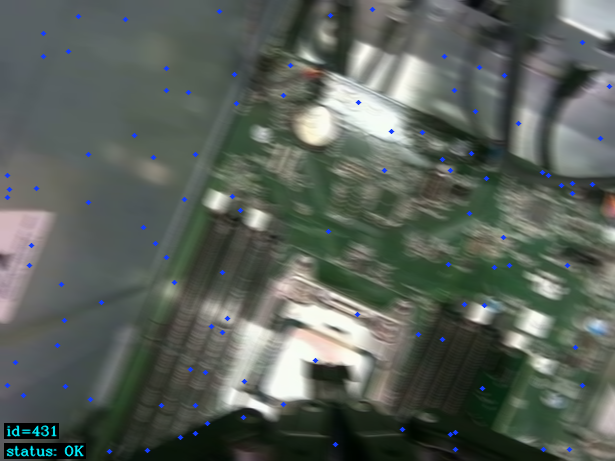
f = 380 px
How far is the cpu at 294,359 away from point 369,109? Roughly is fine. approx 133 millimetres
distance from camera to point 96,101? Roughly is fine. I'd estimate 93 millimetres.
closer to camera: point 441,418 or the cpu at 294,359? I'd say point 441,418.
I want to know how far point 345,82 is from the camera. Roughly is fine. 194 millimetres from the camera.
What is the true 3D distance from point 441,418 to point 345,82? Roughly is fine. About 158 millimetres, straight-line.
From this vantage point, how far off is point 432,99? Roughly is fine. It's 208 millimetres away.
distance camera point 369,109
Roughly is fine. Close to 195 millimetres.
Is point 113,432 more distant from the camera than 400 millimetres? No.
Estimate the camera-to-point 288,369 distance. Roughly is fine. Approximately 190 millimetres.
